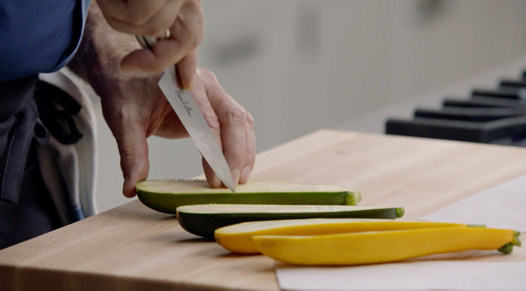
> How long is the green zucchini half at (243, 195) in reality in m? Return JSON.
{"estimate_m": 0.175}
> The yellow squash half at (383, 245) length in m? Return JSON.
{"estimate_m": 0.175}
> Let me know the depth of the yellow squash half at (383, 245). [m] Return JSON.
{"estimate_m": 0.720}
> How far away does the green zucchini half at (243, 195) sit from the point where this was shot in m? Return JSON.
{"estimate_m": 0.830}
